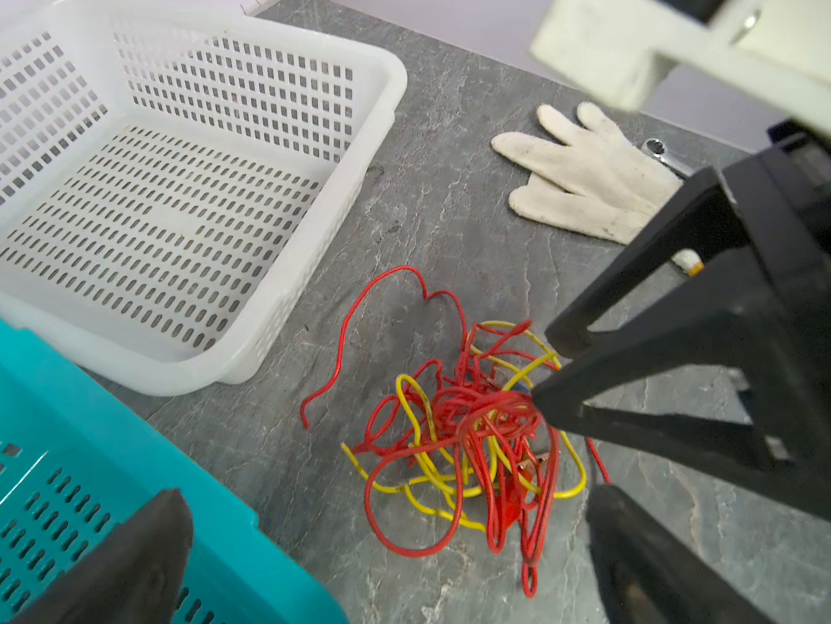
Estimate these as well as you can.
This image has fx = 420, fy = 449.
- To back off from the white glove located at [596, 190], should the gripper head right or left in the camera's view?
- Left.
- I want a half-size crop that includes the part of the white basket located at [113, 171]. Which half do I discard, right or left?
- Right.
